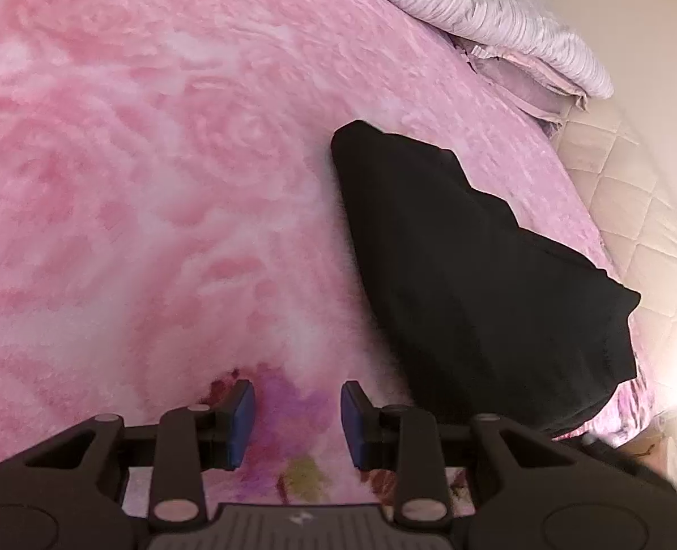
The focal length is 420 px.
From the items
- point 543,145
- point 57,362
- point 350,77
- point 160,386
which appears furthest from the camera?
point 543,145

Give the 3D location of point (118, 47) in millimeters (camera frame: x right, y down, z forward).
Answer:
(-134, -144, 209)

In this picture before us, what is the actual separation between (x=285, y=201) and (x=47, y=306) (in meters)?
0.143

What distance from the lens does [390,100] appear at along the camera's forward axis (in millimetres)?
447

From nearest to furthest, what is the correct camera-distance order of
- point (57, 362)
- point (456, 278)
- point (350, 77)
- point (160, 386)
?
1. point (57, 362)
2. point (160, 386)
3. point (456, 278)
4. point (350, 77)

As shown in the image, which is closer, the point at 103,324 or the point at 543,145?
the point at 103,324

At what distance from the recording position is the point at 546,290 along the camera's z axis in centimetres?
38.3

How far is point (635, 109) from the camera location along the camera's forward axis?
3.632ft

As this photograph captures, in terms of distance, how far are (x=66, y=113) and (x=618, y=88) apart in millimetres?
1632

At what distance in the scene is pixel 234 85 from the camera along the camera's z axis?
0.864 ft

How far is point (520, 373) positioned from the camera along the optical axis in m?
0.272

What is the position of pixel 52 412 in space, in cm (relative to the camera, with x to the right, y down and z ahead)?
(-9.4, 4.6, 11.1)

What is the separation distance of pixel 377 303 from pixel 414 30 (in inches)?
27.68

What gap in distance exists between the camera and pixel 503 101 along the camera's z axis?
36.57 inches

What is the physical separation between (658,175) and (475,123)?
755 millimetres

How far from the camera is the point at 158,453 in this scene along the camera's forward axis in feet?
0.239

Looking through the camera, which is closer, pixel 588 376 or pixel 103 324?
pixel 103 324

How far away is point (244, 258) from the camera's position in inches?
7.74

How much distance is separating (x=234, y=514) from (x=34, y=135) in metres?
0.181

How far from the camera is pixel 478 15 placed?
750 mm

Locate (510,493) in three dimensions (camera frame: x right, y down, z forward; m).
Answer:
(0.030, 0.037, 0.061)

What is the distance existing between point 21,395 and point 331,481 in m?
0.132

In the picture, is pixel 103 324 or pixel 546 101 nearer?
pixel 103 324
